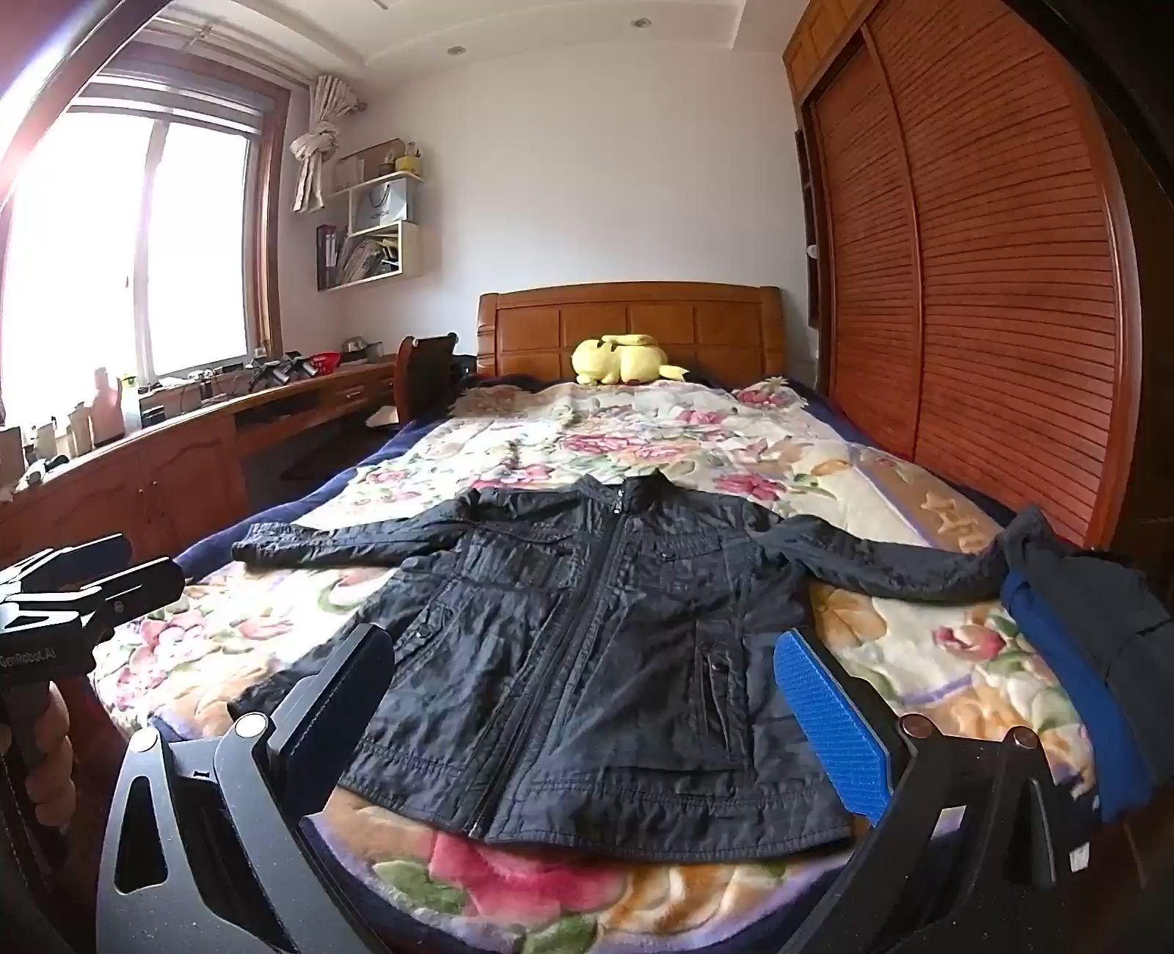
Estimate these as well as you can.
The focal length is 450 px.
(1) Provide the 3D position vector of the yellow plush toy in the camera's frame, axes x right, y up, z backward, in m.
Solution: (0.084, 0.566, -1.707)
